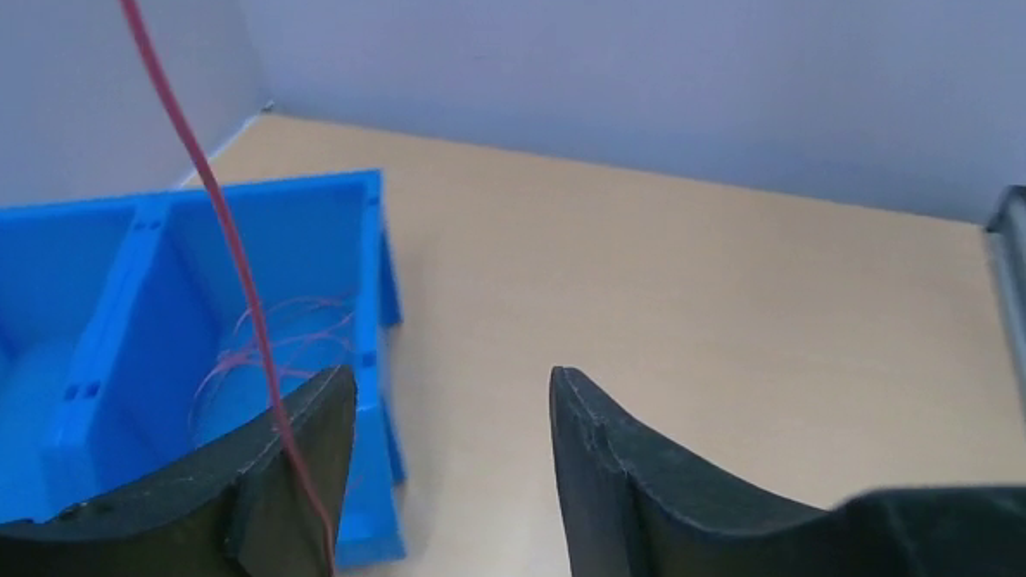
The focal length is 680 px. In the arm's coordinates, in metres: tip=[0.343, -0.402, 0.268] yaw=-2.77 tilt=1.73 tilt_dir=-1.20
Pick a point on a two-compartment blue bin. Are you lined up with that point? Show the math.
Two-compartment blue bin: at (130, 339)
Spot straight below the gripper: below the picture
Offset right in the picture ≈ -0.196 m
Offset up in the picture ≈ 0.161 m
Picture right, in the arm's axes = (cos(yaw), sin(yaw)) = (cos(-2.77), sin(-2.77)) = (-0.932, -0.363)
Picture up, in the arm's axes = (-sin(yaw), cos(yaw)) = (0.363, -0.932)
Move = offset right × picture right + offset up × picture up = -0.196 × (-0.932, -0.363) + 0.161 × (0.363, -0.932) = (0.241, -0.079) m
Target = tip + move = (0.343, -0.402) + (0.241, -0.079) = (0.584, -0.481) m
Length of the move = √(0.241² + (-0.079)²) = 0.254 m
Lined up (within 0.02 m)? 0.254 ≥ 0.02, so no
